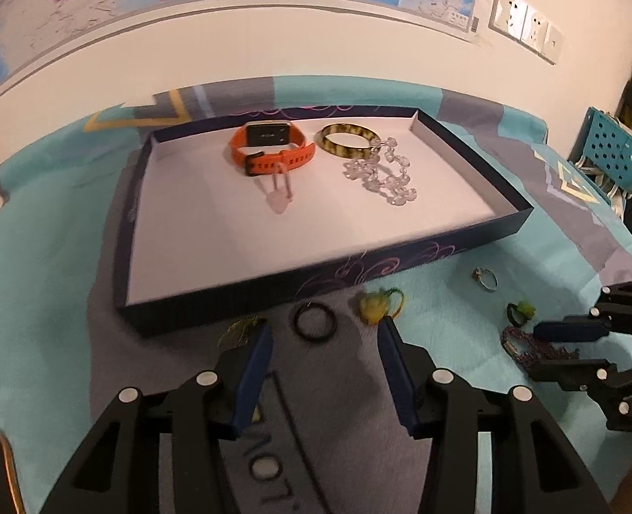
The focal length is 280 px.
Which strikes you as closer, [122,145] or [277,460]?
[277,460]

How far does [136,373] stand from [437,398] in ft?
0.442

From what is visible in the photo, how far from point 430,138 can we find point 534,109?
42.6 cm

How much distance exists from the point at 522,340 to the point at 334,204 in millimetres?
163

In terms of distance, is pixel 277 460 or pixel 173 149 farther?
pixel 173 149

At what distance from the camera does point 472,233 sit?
16.3cm

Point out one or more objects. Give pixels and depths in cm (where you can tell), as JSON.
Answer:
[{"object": "blue chair", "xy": [612, 147]}, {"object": "cream wall", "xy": [277, 47], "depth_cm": 25.8}]

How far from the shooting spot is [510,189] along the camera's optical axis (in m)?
0.199

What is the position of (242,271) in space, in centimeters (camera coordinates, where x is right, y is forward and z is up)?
(-4.2, 15.5, -0.8)

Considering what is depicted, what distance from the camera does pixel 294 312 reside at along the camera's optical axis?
0.144 meters

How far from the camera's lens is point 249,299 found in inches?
5.08

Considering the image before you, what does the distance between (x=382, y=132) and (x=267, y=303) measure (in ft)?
0.794

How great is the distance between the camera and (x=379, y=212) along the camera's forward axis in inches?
7.78

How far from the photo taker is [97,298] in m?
0.132

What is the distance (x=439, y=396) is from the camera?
0.069 meters

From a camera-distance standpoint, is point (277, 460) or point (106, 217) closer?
point (277, 460)

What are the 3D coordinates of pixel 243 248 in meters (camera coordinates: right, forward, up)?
(-0.044, 0.165, 0.005)

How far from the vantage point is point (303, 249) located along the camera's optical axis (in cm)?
17.0
